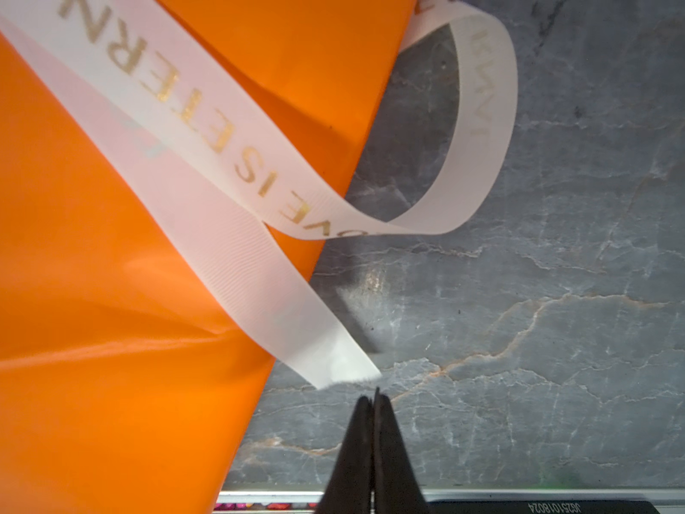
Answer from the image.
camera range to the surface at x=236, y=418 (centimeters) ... 12.8
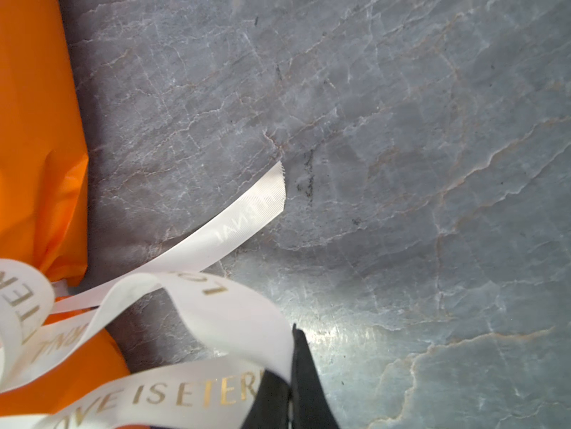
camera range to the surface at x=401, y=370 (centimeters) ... 15.2
